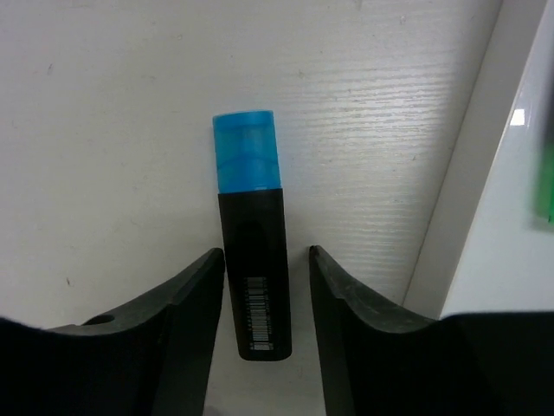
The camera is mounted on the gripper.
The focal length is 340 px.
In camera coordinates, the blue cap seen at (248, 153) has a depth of 13.0 centimeters.
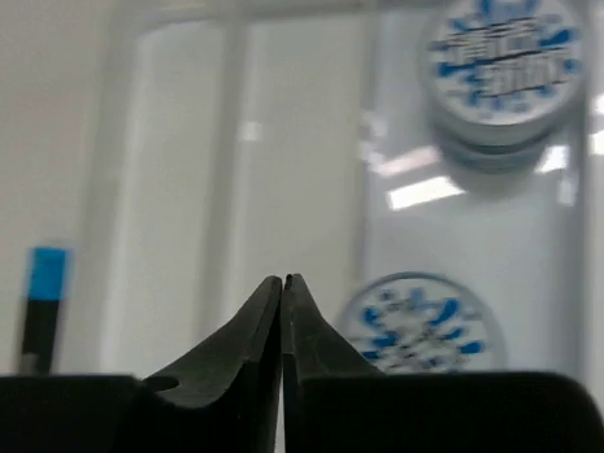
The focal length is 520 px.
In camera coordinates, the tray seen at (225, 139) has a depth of 30.4 centimeters.
